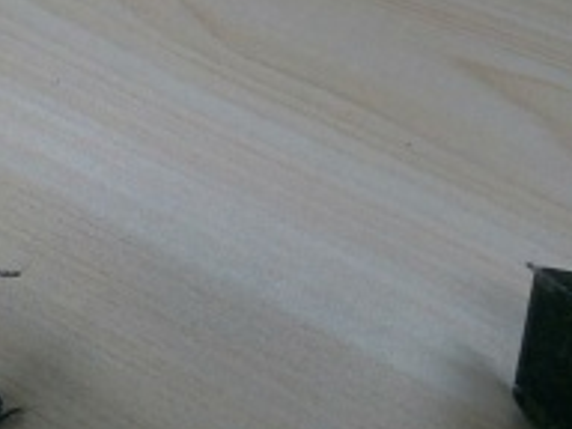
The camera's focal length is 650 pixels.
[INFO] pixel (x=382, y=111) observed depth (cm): 14
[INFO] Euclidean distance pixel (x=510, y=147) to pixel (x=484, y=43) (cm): 3
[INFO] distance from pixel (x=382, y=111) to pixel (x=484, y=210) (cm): 3
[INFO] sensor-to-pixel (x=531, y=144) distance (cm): 14
